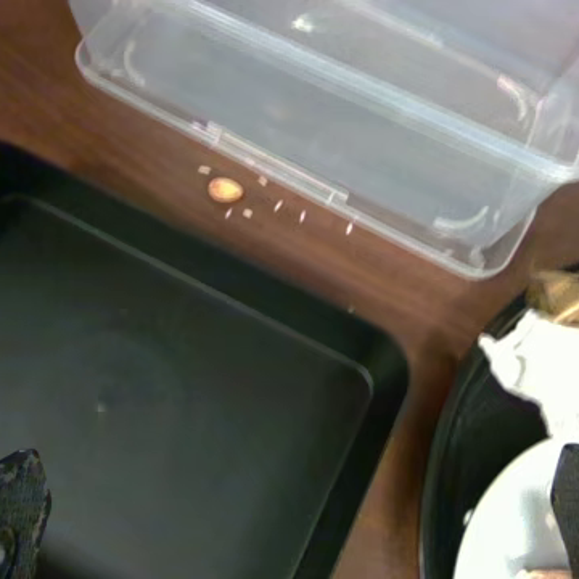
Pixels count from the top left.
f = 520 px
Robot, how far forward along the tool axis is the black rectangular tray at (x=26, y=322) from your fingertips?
6.9 inches.

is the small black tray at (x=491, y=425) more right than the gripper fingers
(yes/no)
Yes.

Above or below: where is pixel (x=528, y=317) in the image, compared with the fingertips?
Above.

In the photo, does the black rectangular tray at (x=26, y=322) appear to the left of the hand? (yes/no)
Yes.

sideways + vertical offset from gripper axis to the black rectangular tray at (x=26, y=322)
Left by 6.0 inches and down by 2.7 inches.

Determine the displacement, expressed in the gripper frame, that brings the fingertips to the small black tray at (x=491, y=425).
Right by 4.0 inches, down by 4.7 inches and forward by 6.1 inches.

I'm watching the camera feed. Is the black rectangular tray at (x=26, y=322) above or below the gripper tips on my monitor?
Above.

